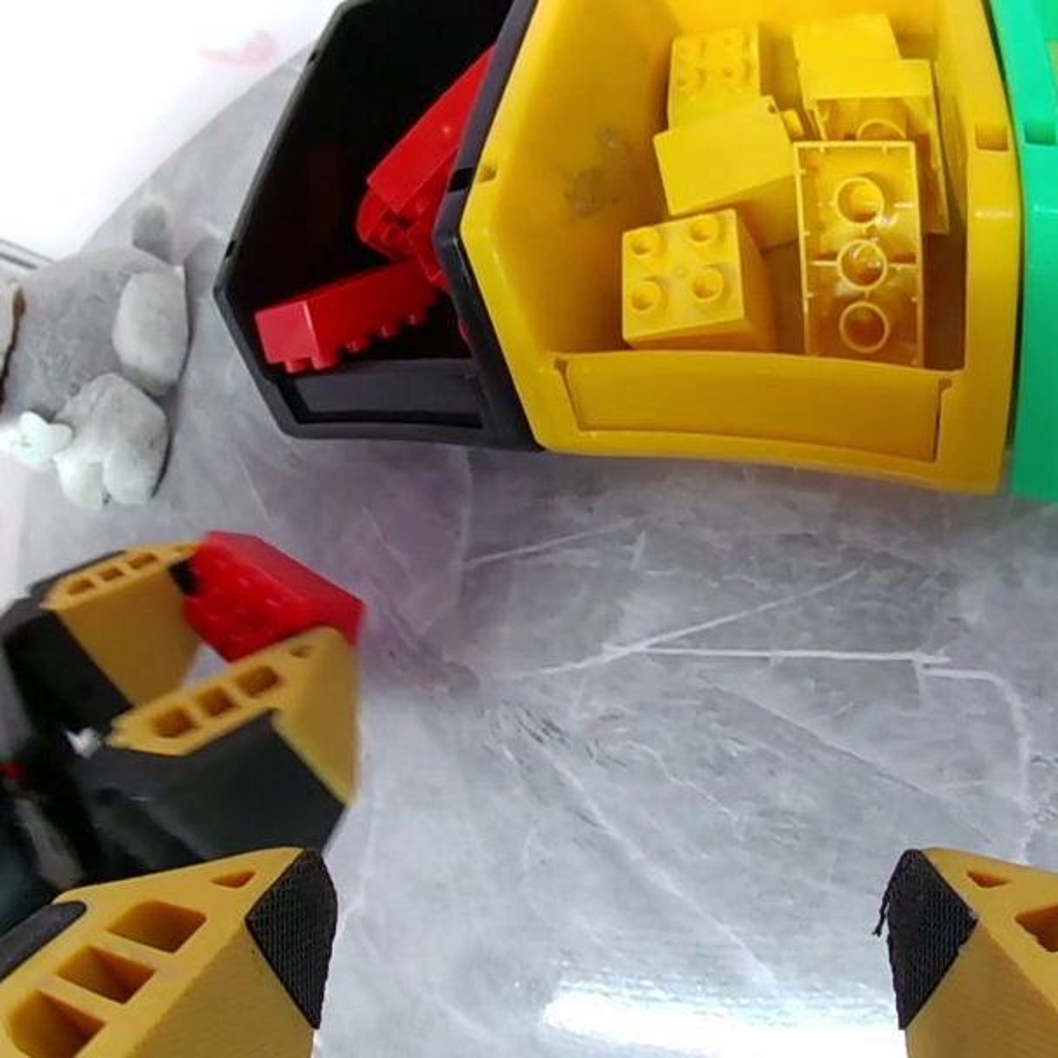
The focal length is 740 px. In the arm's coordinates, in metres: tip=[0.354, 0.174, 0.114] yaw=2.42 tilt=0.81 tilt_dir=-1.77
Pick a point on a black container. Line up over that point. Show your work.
Black container: pixel (388, 56)
Going straight down, the gripper lands at: (798, 790)
Gap right in the image ~ -0.130 m
Gap up in the image ~ 0.280 m
Image right, in the arm's axes = (cos(yaw), sin(yaw)) = (cos(2.42), sin(2.42)) = (-0.751, 0.661)
Image up, in the arm's axes = (-sin(yaw), cos(yaw)) = (-0.661, -0.751)
Move = gap right * image right + gap up * image up = -0.130 * (-0.751, 0.661) + 0.280 * (-0.661, -0.751) = (-0.087, -0.296) m
Target = tip + move = (0.354, 0.174) + (-0.087, -0.296) = (0.267, -0.122) m
Distance to move = sqrt((-0.087)**2 + (-0.296)**2) = 0.309 m
Lined up before the move (within 0.02 m)? 0.309 >= 0.02, so no
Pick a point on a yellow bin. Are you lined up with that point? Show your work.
Yellow bin: pixel (568, 178)
Going straight down, the gripper lands at: (798, 790)
Gap right in the image ~ -0.035 m
Gap up in the image ~ 0.157 m
Image right, in the arm's axes = (cos(yaw), sin(yaw)) = (cos(2.42), sin(2.42)) = (-0.751, 0.661)
Image up, in the arm's axes = (-sin(yaw), cos(yaw)) = (-0.661, -0.751)
Move = gap right * image right + gap up * image up = -0.035 * (-0.751, 0.661) + 0.157 * (-0.661, -0.751) = (-0.077, -0.141) m
Target = tip + move = (0.354, 0.174) + (-0.077, -0.141) = (0.277, 0.033) m
Distance to move = sqrt((-0.077)**2 + (-0.141)**2) = 0.161 m
Lined up (within 0.02 m)? 0.161 >= 0.02, so no
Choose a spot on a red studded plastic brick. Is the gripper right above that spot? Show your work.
Red studded plastic brick: pixel (307, 333)
Going straight down, the gripper lands at: (798, 790)
Gap right in the image ~ -0.127 m
Gap up in the image ~ 0.134 m
Image right, in the arm's axes = (cos(yaw), sin(yaw)) = (cos(2.42), sin(2.42)) = (-0.751, 0.661)
Image up, in the arm's axes = (-sin(yaw), cos(yaw)) = (-0.661, -0.751)
Move = gap right * image right + gap up * image up = -0.127 * (-0.751, 0.661) + 0.134 * (-0.661, -0.751) = (0.007, -0.185) m
Target = tip + move = (0.354, 0.174) + (0.007, -0.185) = (0.361, -0.011) m
Distance to move = sqrt(0.007**2 + (-0.185)**2) = 0.185 m
Lined up (within 0.02 m)? 0.185 >= 0.02, so no
